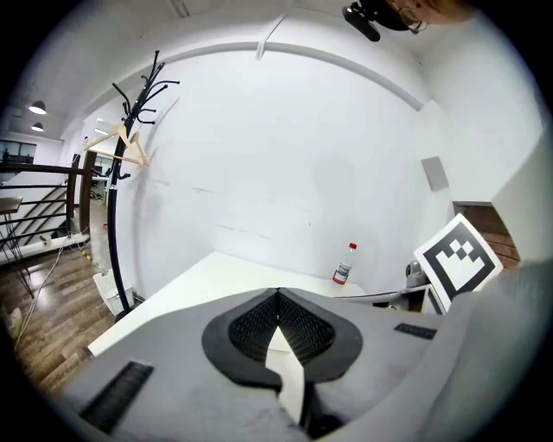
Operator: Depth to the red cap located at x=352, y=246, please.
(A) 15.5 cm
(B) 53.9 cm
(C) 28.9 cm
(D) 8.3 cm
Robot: B
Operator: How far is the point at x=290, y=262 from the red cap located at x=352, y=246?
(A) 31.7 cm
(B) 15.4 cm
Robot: A
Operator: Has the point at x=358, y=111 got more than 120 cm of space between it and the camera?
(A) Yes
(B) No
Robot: B
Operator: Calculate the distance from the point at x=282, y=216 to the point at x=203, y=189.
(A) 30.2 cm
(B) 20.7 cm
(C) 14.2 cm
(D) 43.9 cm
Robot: D
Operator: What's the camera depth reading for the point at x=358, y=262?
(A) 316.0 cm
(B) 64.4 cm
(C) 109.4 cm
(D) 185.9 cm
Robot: B
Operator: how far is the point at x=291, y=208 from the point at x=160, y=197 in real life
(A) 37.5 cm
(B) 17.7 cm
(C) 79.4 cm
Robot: C
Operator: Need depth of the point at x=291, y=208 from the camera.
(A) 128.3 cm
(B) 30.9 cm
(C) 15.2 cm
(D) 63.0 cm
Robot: D
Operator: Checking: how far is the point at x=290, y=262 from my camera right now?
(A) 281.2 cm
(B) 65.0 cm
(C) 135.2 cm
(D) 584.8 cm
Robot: B
